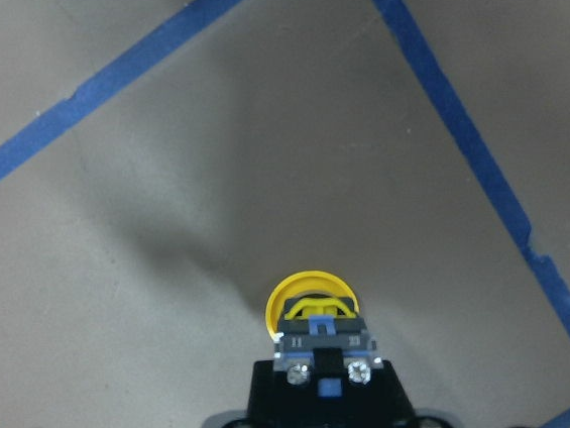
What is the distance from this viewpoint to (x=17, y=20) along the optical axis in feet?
0.568

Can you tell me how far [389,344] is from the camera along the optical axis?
206 mm

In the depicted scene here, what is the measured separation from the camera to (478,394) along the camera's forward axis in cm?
21.3

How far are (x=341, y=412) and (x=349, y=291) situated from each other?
7.8 cm

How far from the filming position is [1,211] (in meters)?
0.187

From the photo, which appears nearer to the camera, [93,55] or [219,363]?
[93,55]

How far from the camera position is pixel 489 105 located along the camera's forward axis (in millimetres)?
188

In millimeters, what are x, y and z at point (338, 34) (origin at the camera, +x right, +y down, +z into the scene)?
(20, -68, 179)

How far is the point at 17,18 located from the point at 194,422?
179 millimetres

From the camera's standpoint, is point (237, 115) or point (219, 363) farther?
point (219, 363)

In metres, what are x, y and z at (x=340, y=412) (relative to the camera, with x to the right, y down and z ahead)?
(0.015, 0.053, 0.124)

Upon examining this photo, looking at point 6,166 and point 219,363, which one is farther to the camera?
point 219,363

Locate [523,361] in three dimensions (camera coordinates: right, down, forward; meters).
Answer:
(0.108, 0.067, 0.211)

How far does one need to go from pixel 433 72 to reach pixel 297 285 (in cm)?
10.1

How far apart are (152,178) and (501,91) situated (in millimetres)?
143

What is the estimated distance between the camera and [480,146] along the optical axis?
19.1cm

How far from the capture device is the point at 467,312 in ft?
0.673

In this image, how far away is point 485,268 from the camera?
0.201 m

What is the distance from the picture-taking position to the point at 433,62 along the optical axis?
0.183 m

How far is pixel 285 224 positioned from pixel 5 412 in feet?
0.488

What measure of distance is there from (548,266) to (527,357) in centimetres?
4.3
